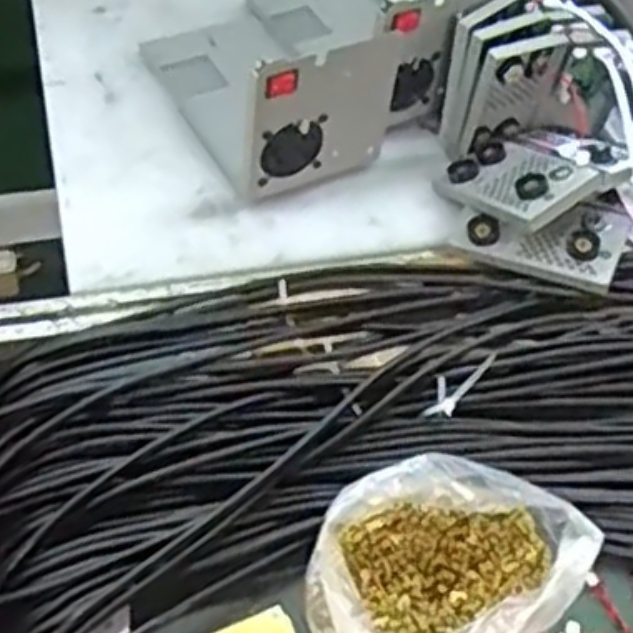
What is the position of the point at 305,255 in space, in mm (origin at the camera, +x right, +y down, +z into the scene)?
(-10, -59, 984)

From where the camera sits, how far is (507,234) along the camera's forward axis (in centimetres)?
96.3

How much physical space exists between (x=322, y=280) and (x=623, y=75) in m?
0.369

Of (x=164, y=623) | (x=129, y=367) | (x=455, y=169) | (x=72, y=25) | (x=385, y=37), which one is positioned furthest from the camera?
(x=72, y=25)

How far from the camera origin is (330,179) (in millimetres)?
1026

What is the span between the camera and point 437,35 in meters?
1.008

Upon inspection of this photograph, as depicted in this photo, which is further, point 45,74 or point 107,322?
point 45,74

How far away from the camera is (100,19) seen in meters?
1.161

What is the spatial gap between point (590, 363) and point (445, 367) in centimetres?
13.3

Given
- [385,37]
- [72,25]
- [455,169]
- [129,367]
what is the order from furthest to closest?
[72,25] → [455,169] → [385,37] → [129,367]

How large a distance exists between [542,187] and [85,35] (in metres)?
0.550

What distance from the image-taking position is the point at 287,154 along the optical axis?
0.966 m

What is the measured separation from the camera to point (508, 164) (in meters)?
1.001

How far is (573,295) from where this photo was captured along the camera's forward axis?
0.947 metres

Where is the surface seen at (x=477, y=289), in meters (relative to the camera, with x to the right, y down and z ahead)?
(0.150, -0.026, 0.950)

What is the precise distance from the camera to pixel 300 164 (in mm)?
983

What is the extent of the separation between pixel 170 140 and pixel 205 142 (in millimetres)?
37

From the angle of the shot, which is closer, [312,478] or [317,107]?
[312,478]

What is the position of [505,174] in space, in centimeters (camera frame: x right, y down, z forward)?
(18.6, -14.0, 99.0)

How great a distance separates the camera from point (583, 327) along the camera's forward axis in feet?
2.999

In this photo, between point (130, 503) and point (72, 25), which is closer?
point (130, 503)

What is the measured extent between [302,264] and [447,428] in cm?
21.4

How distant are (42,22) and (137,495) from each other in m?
0.625
